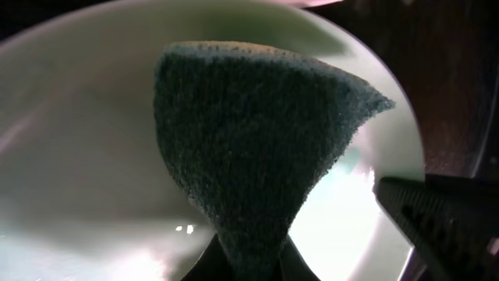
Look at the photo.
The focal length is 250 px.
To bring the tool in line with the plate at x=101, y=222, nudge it left.
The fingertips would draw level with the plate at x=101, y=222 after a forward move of 5 mm.
